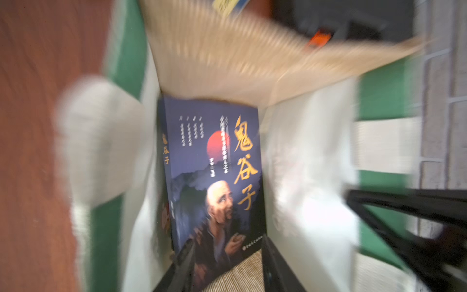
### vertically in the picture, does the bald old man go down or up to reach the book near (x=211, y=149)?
Up

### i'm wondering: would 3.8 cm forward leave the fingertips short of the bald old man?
Yes

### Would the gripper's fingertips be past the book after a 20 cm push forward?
Yes

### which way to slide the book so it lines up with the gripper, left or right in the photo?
Right

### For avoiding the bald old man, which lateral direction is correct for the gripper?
Right

